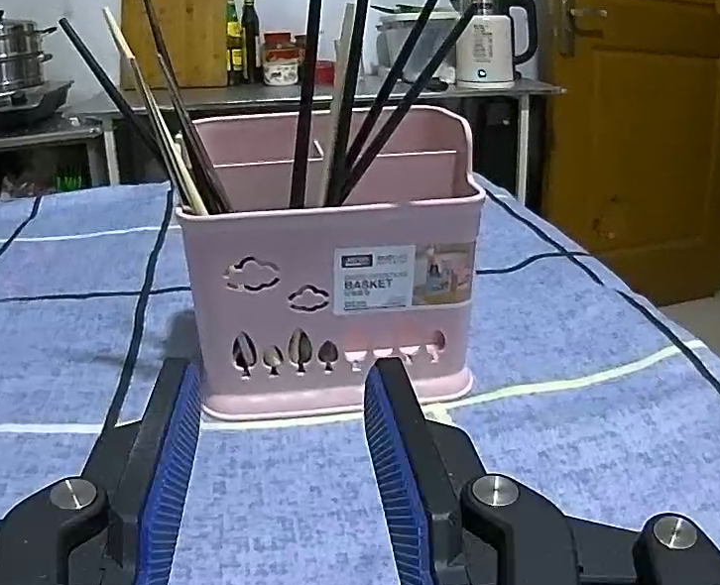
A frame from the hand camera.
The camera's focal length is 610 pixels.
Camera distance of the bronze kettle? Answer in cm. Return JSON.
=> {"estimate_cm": null}
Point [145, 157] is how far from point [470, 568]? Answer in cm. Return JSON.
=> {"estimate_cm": 163}
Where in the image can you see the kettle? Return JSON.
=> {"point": [490, 36]}
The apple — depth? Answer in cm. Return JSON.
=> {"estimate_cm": null}
